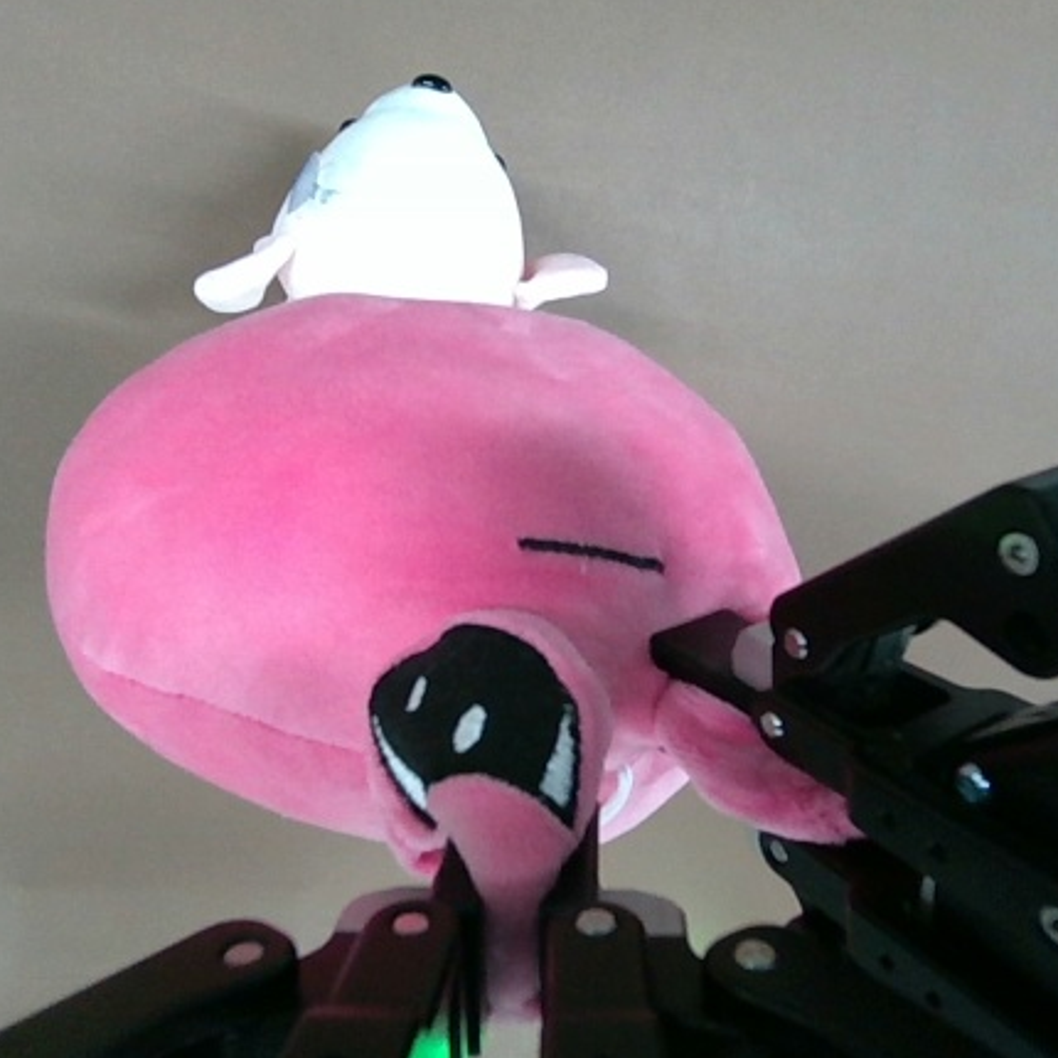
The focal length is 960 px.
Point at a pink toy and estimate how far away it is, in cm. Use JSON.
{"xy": [372, 542], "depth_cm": 18.5}
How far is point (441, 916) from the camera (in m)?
0.121
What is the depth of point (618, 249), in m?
0.558
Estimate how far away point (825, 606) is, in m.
0.161
